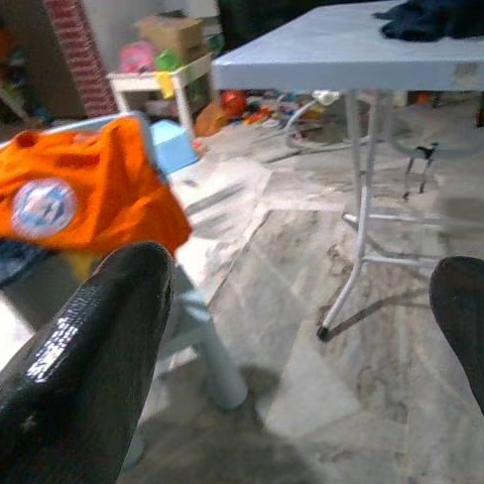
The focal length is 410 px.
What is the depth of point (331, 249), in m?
1.412
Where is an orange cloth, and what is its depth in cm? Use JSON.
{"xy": [122, 206], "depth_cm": 56.0}
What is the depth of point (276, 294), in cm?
126.3
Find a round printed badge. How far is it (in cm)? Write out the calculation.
Pixel: (46, 202)
Opposite edges: (13, 208), (76, 208)
Apparent size = 76 - 13 = 63 px
Actual size: about 7.9 cm
Depth = focal length * actual size / apparent size = 410 * 7.9 / 63 = 51.4 cm
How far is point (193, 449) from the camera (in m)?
0.899
